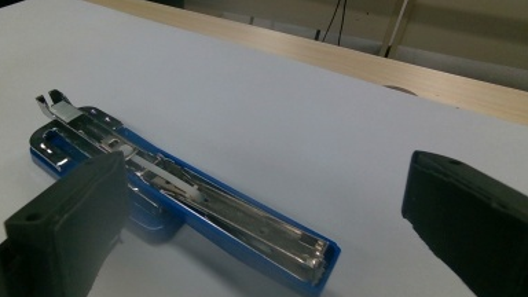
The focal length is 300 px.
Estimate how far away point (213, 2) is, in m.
1.503
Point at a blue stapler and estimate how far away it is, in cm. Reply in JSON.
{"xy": [178, 195], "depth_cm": 15.1}
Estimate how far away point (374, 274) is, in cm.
15.2
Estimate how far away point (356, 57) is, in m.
0.360
